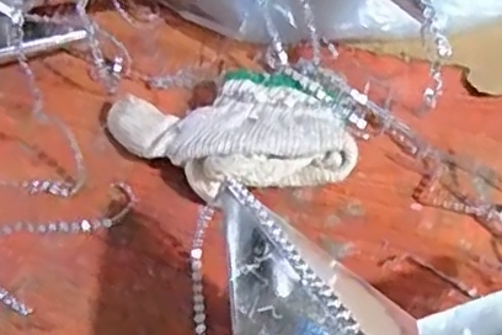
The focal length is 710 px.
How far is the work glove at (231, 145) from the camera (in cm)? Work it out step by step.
Opposite edges: (123, 148), (342, 114)
Actual size ~ 12.1 cm
Apparent size = sqrt((342 - 123)**2 + (148 - 114)**2) = 222 px
Distance from the camera = focal length * actual size / apparent size = 710 * 12.1 / 222 = 38.7 cm
